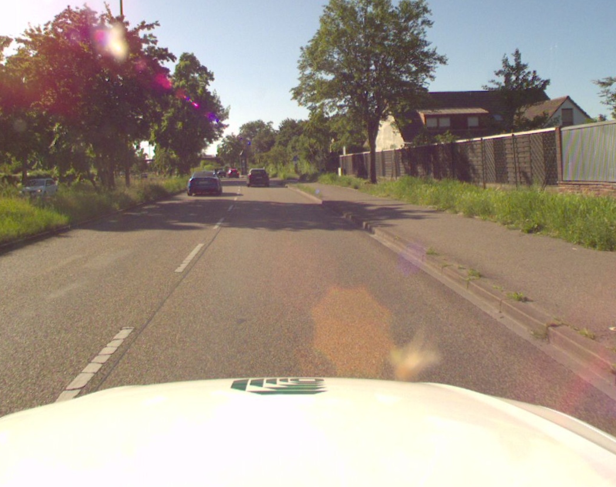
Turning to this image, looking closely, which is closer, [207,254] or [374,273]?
[374,273]

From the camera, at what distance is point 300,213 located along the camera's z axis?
18856 millimetres

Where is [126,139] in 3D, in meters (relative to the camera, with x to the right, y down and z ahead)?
(-9.12, -5.12, 27.38)

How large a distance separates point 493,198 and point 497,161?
30.9 feet

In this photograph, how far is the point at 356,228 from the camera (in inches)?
559

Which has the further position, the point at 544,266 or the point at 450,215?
the point at 450,215

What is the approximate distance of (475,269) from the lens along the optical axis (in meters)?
7.66

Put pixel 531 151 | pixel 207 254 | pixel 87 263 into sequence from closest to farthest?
pixel 87 263, pixel 207 254, pixel 531 151

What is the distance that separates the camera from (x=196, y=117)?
5658cm

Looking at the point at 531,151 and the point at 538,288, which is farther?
the point at 531,151

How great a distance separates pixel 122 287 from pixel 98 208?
1175 cm

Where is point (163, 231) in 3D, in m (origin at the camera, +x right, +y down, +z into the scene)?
(-3.61, -0.32, 13.99)

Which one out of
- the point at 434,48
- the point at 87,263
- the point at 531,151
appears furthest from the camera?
the point at 434,48

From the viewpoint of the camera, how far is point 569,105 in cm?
4389

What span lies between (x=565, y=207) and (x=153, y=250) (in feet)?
24.8

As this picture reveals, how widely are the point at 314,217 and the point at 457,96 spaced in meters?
38.6

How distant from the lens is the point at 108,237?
42.7ft

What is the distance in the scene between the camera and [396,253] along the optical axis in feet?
33.1

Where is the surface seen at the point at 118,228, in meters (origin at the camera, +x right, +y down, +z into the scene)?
(-5.07, -0.41, 14.90)

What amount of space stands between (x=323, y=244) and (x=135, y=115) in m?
22.9

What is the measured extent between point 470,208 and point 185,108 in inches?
1940

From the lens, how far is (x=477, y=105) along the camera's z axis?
51054 millimetres

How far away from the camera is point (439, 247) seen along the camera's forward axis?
9.59 metres
